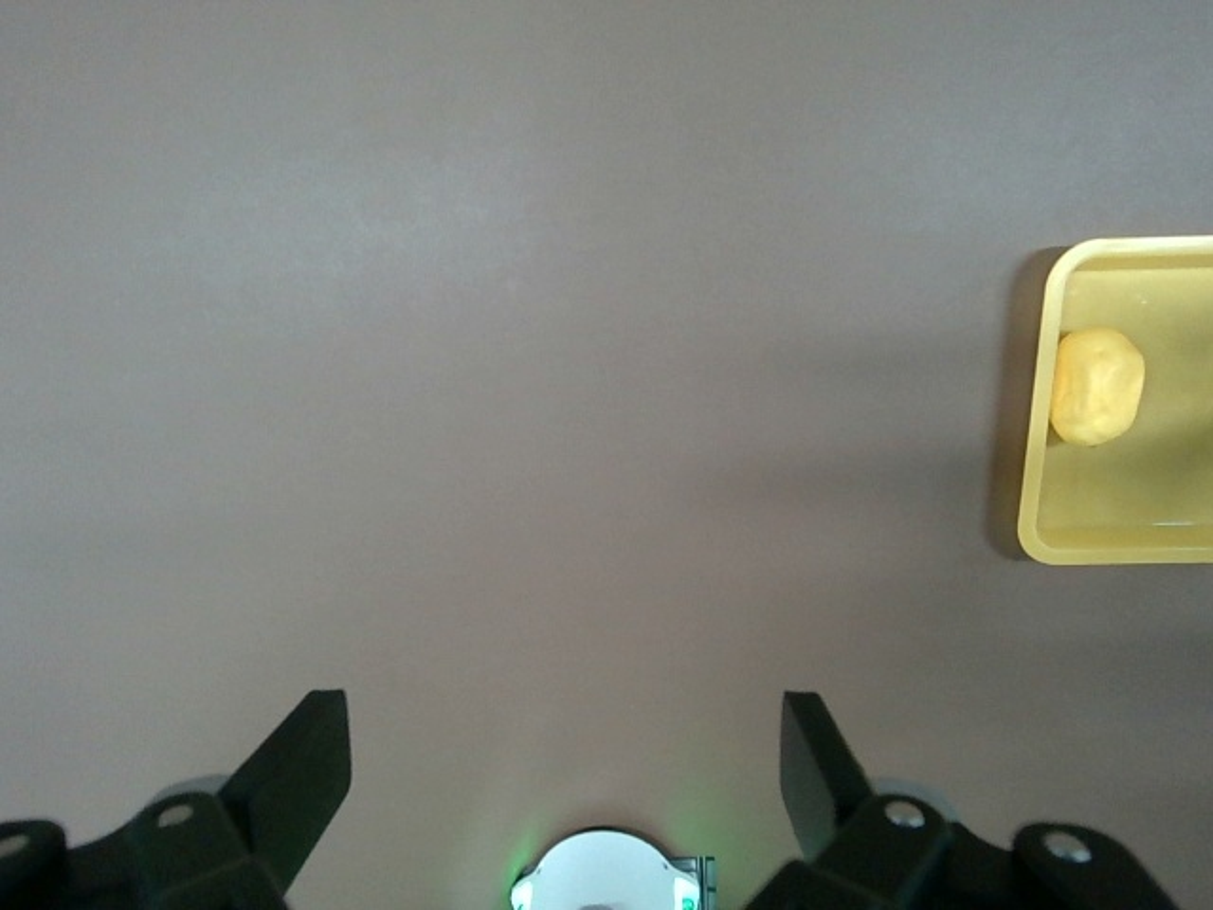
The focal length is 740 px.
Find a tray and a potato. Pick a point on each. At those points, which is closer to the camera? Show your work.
Tray: at (1098, 541), depth ~ 62.3 cm
Potato: at (1098, 383), depth ~ 55.8 cm
Depths: 55.8 < 62.3
Closer to the camera: potato
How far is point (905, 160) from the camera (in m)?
0.57
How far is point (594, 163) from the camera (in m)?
0.58
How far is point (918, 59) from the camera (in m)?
0.55
